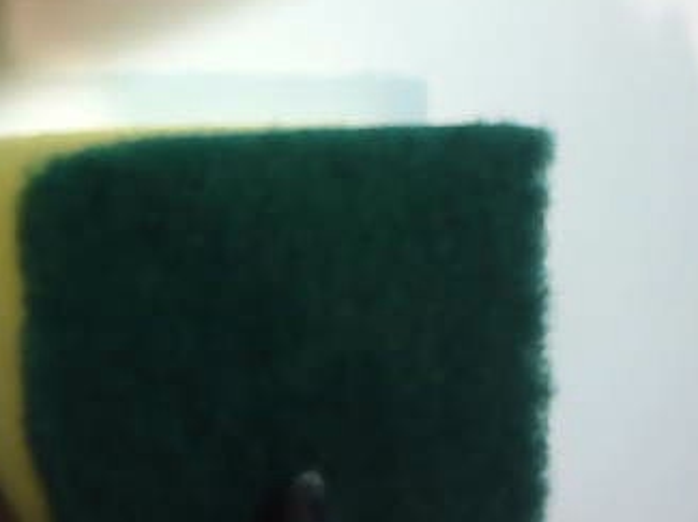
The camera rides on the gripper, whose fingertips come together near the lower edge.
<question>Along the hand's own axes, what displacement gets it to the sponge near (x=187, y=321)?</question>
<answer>0.6 centimetres right; 2.2 centimetres up; 0.3 centimetres forward.</answer>
